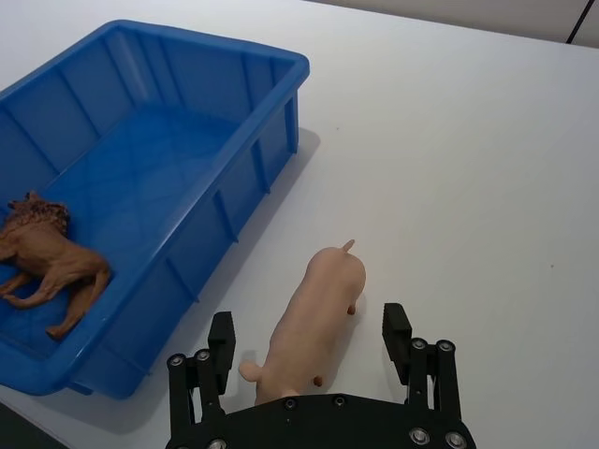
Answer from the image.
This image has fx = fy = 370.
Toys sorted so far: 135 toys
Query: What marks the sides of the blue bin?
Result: The sides of the blue bin have raised vertical ribs.
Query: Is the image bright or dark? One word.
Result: Bright
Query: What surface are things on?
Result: A plain white tabletop
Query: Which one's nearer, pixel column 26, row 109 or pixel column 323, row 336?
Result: pixel column 323, row 336
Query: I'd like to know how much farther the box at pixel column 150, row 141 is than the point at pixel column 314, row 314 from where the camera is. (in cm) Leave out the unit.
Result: 14.5
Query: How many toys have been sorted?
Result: So far, 135 toys have been sorted.
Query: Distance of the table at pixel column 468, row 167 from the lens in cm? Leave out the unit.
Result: 28.3
